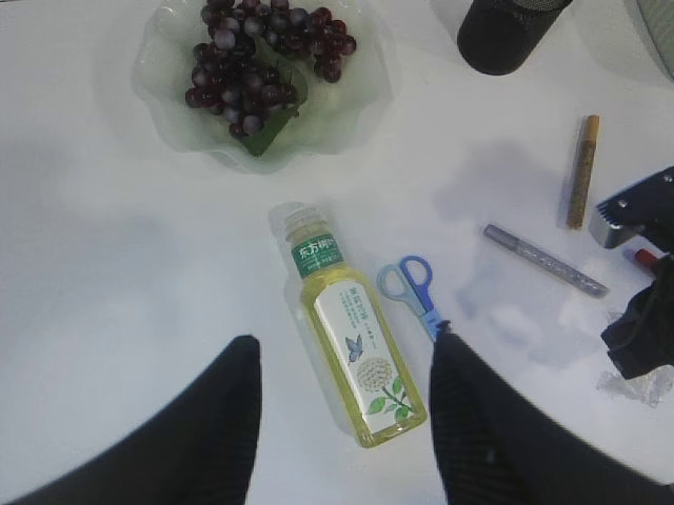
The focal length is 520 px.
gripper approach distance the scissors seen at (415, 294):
0.334m
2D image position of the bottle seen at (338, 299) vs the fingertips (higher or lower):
higher
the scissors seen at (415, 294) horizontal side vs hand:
right
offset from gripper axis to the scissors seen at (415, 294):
0.069m right, 0.154m down
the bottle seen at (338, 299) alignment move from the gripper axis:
0.003m left, 0.128m down
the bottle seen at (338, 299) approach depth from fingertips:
0.274m
